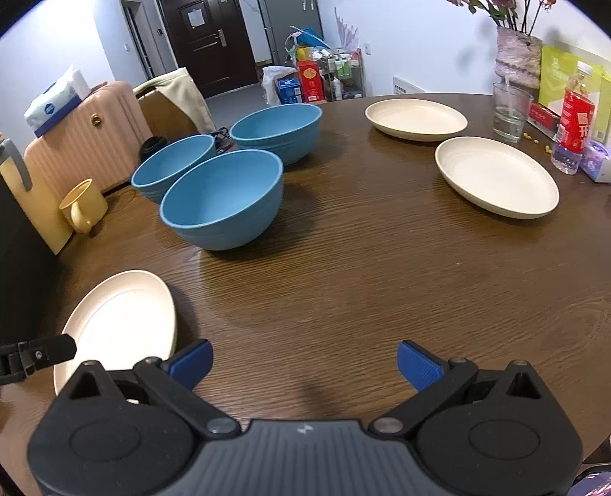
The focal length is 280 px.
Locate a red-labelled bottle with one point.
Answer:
(575, 121)

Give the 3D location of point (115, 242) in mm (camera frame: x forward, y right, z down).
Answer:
(408, -332, -54)

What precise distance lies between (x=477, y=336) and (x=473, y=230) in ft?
0.456

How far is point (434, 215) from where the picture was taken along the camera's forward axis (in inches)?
12.50

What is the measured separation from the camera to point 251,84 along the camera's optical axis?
390.7 cm

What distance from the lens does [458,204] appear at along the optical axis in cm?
32.4

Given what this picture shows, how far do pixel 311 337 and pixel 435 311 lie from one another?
11.8 centimetres

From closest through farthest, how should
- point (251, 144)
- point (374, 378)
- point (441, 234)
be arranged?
point (374, 378)
point (441, 234)
point (251, 144)

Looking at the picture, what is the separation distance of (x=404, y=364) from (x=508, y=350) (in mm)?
163

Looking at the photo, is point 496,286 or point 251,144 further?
point 251,144

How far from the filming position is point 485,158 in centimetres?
36.9

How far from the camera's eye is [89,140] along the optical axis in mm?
425

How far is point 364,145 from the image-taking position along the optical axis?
446 millimetres

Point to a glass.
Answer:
(509, 113)

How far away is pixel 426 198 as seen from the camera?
13.36 inches

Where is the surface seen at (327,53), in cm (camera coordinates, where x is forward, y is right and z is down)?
(161.3, 14.5, -161.8)

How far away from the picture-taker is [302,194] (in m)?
0.382

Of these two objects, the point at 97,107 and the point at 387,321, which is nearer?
the point at 387,321

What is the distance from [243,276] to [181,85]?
2.253 feet
